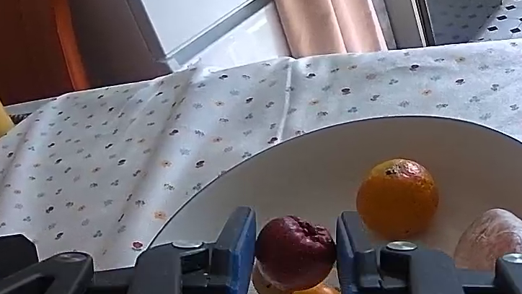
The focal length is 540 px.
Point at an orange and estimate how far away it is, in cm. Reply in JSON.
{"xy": [397, 200], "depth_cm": 24.5}
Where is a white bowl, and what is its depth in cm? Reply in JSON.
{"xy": [309, 177], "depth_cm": 29.0}
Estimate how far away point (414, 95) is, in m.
0.38
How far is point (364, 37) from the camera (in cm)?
137.2
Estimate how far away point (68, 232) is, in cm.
35.8
